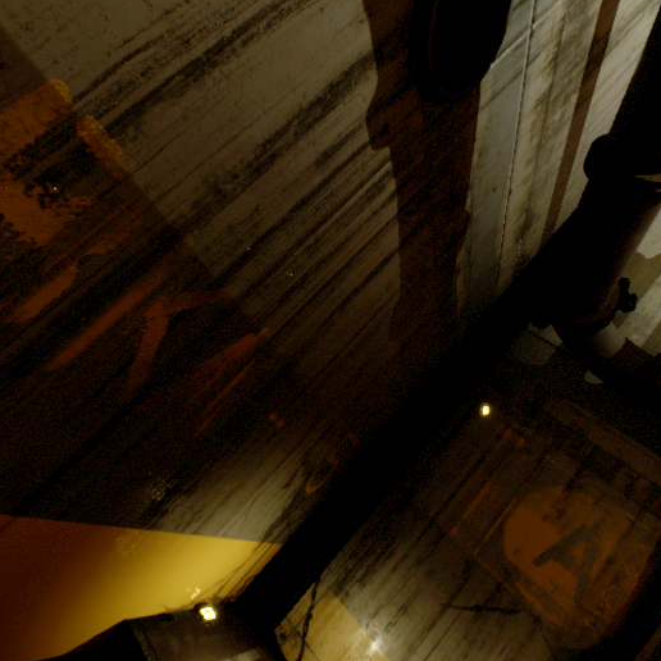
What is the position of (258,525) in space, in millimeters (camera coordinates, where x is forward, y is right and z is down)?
(3933, -690, 1872)

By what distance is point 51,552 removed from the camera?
87.0 inches

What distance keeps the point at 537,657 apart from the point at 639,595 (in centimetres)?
117

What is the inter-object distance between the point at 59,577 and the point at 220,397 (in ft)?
4.32

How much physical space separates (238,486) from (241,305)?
173cm

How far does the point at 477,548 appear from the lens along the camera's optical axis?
14.4ft

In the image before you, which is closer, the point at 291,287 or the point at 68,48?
the point at 68,48

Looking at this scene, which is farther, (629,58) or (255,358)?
(629,58)

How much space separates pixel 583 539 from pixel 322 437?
2.99 m

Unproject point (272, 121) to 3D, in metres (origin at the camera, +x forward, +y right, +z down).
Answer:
(1.76, -0.24, -0.88)

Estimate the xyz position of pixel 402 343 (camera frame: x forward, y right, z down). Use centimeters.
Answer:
(404, 72, 13)

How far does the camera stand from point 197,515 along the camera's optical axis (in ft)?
10.0

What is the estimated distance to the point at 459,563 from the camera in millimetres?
4360

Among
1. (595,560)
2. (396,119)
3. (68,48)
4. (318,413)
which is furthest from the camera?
(595,560)

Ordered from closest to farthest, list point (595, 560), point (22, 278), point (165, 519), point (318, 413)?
point (22, 278) → point (165, 519) → point (318, 413) → point (595, 560)

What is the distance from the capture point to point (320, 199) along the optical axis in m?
2.20

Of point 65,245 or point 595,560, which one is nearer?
point 65,245

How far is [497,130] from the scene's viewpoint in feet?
10.2

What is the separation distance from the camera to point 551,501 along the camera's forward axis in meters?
4.40

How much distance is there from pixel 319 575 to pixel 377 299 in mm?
3437

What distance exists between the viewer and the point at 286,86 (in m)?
1.72

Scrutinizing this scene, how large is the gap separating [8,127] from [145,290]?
705mm

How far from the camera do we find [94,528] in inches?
92.1
